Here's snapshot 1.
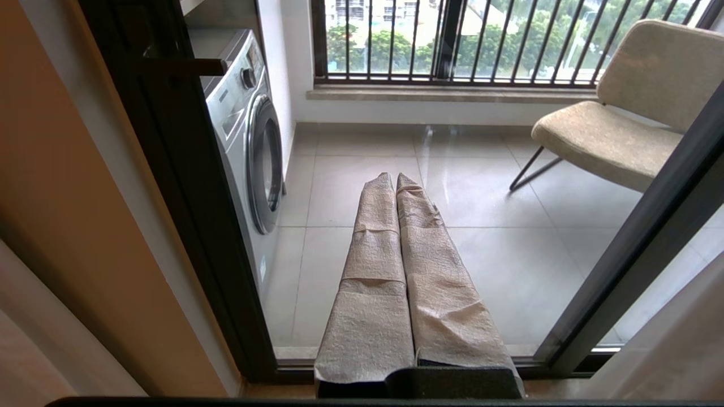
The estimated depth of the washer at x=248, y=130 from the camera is 107.2 cm.
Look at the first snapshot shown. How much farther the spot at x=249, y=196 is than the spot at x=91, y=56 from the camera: 60.5 cm.
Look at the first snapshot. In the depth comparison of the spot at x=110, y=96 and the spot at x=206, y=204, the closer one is the spot at x=110, y=96.
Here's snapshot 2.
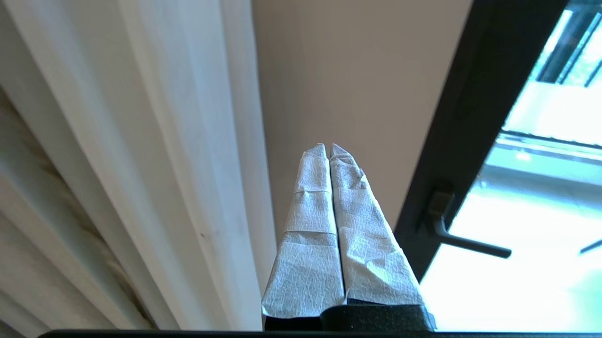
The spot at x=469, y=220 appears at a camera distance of 184.4 cm.
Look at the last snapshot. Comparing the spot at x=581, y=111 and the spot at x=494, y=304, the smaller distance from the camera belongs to the spot at x=494, y=304.
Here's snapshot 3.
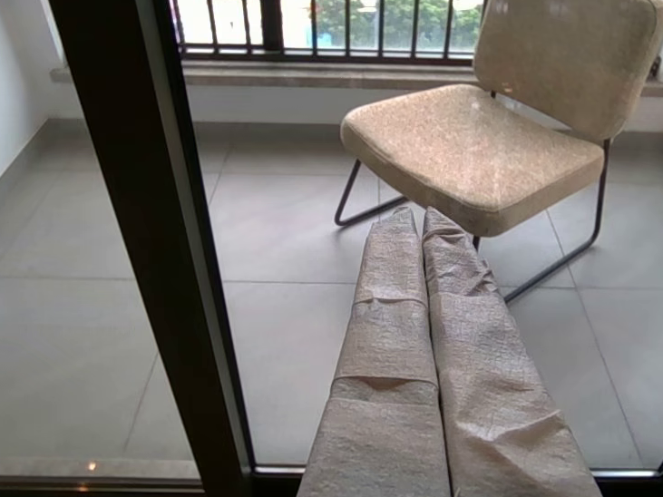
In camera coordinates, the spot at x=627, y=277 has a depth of 169.5 cm.
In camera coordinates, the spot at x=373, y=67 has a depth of 218.4 cm.
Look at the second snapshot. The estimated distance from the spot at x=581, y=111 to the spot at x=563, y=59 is 37.8 cm.
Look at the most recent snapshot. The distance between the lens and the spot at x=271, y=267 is 182.0 cm.
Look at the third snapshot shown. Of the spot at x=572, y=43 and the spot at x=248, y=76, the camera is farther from the spot at x=248, y=76.
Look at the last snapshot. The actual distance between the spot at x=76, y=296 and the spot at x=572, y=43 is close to 155.3 cm.
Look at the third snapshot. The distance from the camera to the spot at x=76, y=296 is 173.6 cm.
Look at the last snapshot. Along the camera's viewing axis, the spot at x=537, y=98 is 172.1 cm out.
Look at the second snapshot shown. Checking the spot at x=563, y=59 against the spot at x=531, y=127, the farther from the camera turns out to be the spot at x=531, y=127.
